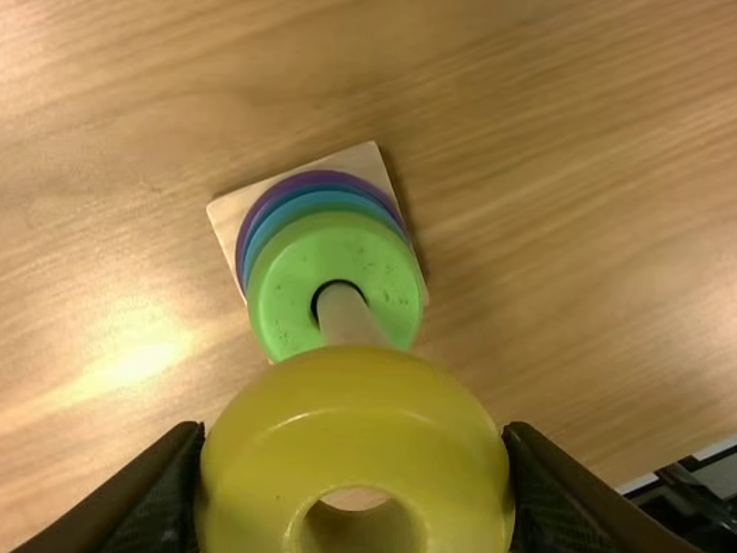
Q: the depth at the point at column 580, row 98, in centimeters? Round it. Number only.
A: 28
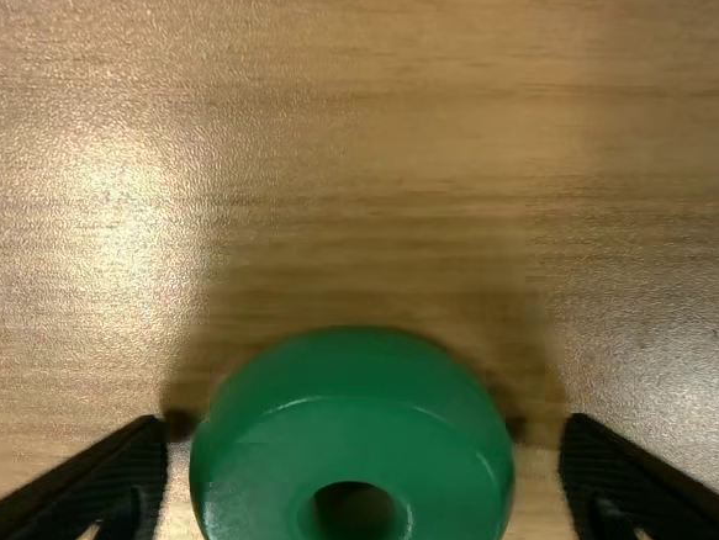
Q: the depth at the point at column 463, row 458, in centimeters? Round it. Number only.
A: 8
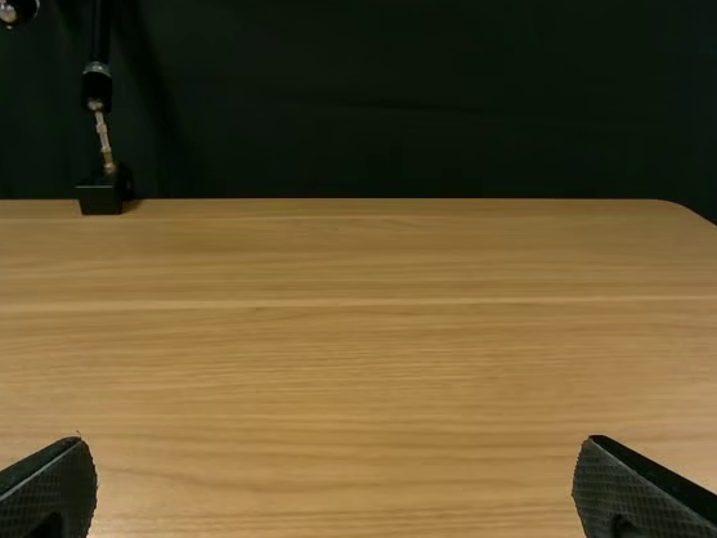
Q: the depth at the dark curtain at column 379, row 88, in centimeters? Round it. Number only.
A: 66
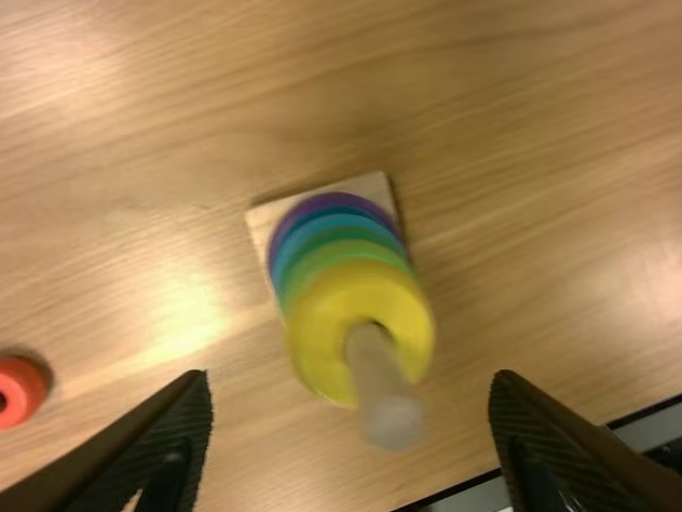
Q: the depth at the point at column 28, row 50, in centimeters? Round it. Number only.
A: 23
